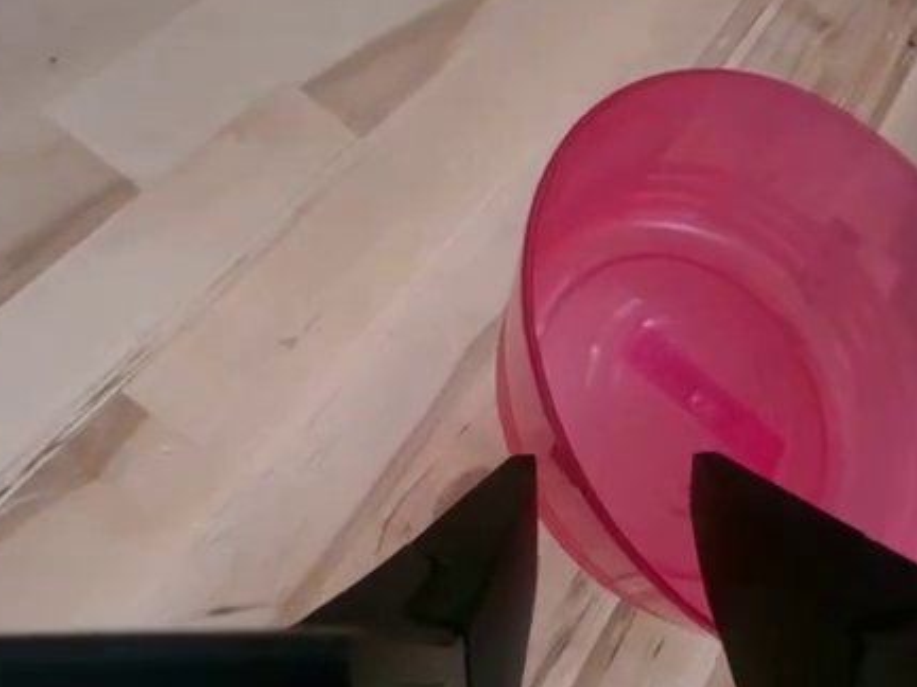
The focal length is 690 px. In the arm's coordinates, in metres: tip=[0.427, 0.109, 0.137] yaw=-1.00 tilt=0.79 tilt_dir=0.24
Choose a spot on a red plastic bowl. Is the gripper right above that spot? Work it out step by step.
Red plastic bowl: at (760, 283)
Going straight down, the gripper lands at: (459, 565)
Error right in the image: about 0.046 m
Error up in the image: about 0.056 m
Image right, in the arm's axes = (cos(yaw), sin(yaw)) = (cos(-1.00), sin(-1.00)) = (0.540, -0.841)
Image up, in the arm's axes = (-sin(yaw), cos(yaw)) = (0.841, 0.540)
Move = error right * image right + error up * image up = 0.046 * (0.540, -0.841) + 0.056 * (0.841, 0.540) = (0.072, -0.008) m
Goal = tip + move = (0.427, 0.109) + (0.072, -0.008) = (0.499, 0.101) m
Distance to move = sqrt(0.072^2 + (-0.008)^2) = 0.072 m
Lined up (within 0.02 m)? 0.072 >= 0.02, so no
